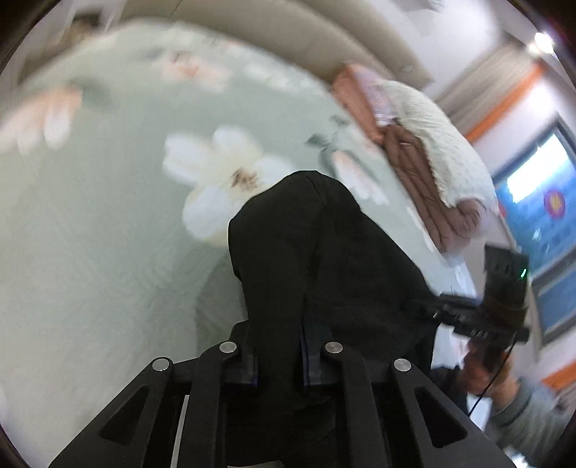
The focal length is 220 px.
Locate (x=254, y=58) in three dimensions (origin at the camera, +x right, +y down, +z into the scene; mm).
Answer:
(-106, -693, 607)

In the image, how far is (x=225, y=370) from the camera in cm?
6.8

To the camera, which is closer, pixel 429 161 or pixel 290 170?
pixel 290 170

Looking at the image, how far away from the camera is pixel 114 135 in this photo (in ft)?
0.548

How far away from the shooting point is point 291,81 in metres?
0.639

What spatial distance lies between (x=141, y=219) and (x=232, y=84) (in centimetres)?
39.4

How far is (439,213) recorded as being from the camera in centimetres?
60.3

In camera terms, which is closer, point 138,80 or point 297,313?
point 297,313

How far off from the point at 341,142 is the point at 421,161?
0.365m

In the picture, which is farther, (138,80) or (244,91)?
(244,91)

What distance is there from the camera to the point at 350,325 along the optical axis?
0.165 m

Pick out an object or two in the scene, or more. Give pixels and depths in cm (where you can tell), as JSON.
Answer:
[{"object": "beige headboard", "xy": [288, 32]}, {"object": "pale green floral sheet", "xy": [107, 216], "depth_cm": 13.6}, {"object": "window", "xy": [540, 201]}, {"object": "large black garment", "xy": [316, 251]}]

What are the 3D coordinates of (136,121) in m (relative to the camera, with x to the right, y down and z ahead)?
(-0.175, -0.148, 0.193)

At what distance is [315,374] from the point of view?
67 mm

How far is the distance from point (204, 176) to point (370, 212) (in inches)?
11.94

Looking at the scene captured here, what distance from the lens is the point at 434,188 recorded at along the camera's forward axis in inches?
23.67

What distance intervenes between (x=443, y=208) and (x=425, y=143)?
247 millimetres

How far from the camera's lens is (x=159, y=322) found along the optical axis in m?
0.129
